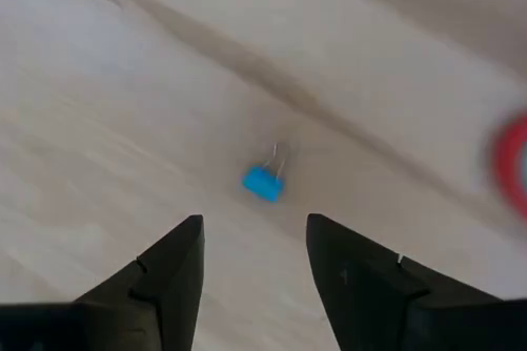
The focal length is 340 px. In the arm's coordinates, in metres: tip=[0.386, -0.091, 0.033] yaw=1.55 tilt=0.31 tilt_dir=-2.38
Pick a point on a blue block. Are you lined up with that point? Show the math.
Blue block: pixel (263, 182)
Spot straight below the gripper: (263, 202)
Error right in the picture ≈ 0.000 m
Error up in the picture ≈ 0.009 m
Picture right, in the arm's axes = (cos(yaw), sin(yaw)) = (cos(1.55), sin(1.55)) = (0.021, 1.000)
Picture up, in the arm's axes = (-sin(yaw), cos(yaw)) = (-1.000, 0.021)
Move = error right * picture right + error up * picture up = 0.000 * (0.021, 1.000) + 0.009 * (-1.000, 0.021) = (-0.009, 0.000) m
New position = tip + move = (0.386, -0.091) + (-0.009, 0.000) = (0.377, -0.091) m
Length of the move = sqrt((-0.009)^2 + 0.000^2) = 0.009 m
Lined up (within 0.02 m)? 0.009 < 0.02, so yes
